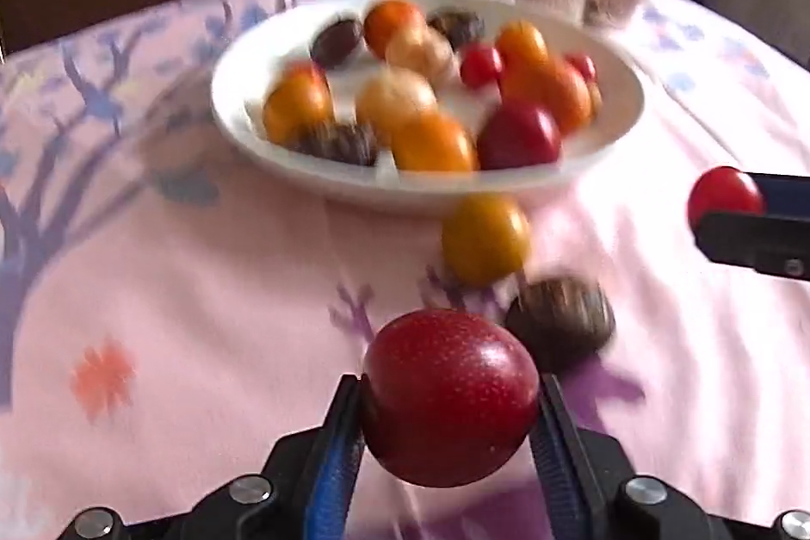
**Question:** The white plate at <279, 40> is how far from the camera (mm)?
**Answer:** 328 mm

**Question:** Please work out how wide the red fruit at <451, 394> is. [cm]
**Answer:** 3.5 cm

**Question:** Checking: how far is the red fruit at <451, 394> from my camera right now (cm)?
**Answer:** 9.9 cm

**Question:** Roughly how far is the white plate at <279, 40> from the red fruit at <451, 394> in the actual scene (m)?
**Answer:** 0.312 m

